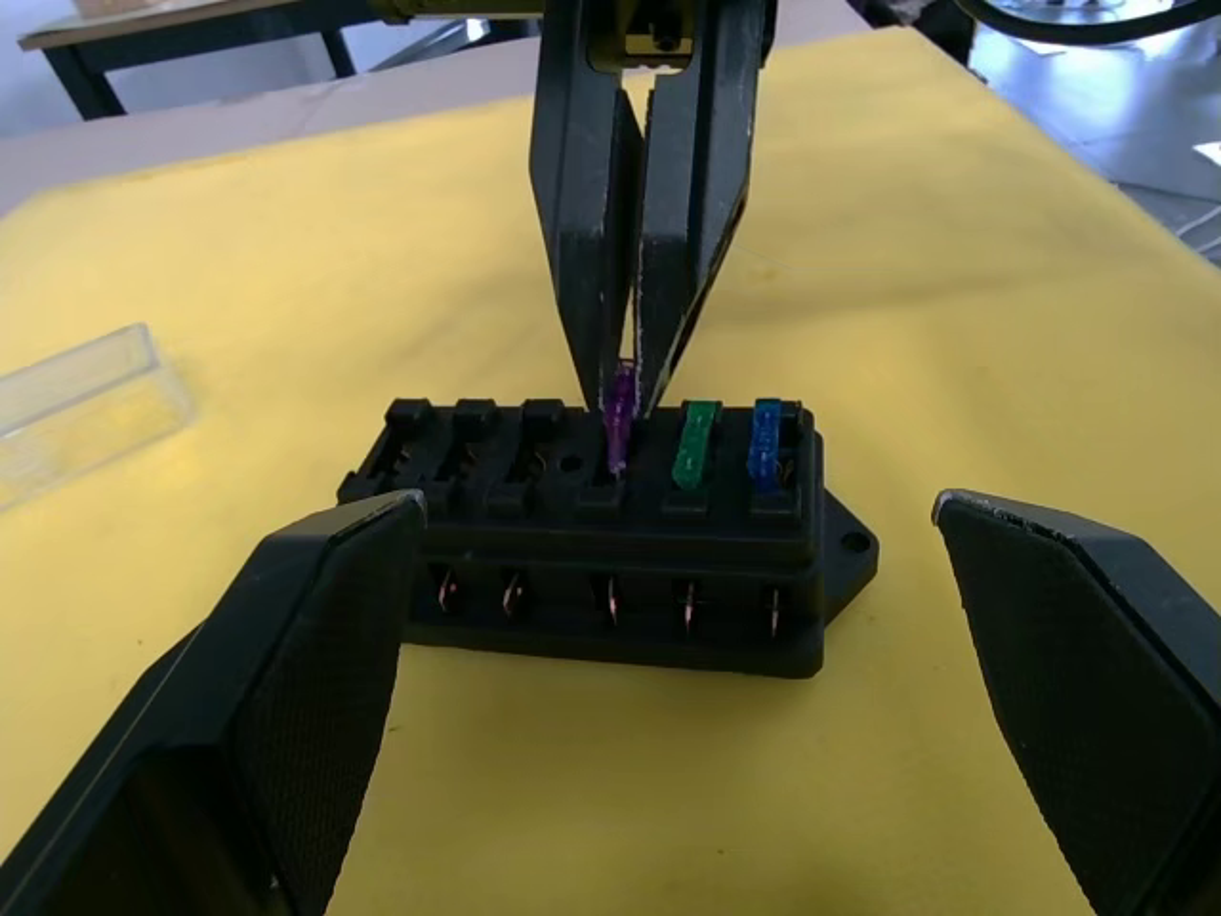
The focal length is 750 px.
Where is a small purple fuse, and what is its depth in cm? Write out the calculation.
Position in the image: (620, 399)
Endpoints: (619, 363), (619, 476)
Size in pixels = 476 − 363 = 113 px
Real size ≈ 2.1 cm
Depth = focal length × real size / size in pixels = 750 × 2.1 / 113 = 13.9 cm
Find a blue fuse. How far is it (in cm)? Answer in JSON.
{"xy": [765, 424], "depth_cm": 13.0}
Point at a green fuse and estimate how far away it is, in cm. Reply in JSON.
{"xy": [701, 411], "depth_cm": 13.5}
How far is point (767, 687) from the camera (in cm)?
13.5
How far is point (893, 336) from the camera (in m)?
0.202
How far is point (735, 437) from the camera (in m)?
0.136
